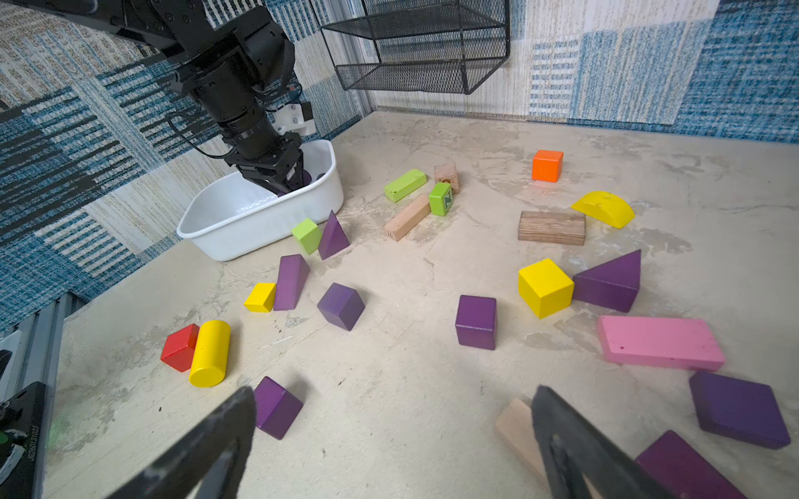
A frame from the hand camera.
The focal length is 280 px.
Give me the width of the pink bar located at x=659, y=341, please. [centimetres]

3.2 cm

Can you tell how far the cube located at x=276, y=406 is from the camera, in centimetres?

22.1 cm

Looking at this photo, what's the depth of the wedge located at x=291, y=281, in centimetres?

33.7 cm

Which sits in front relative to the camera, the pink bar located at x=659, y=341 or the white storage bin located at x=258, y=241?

The pink bar

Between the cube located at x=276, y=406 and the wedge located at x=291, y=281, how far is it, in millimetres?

144 mm

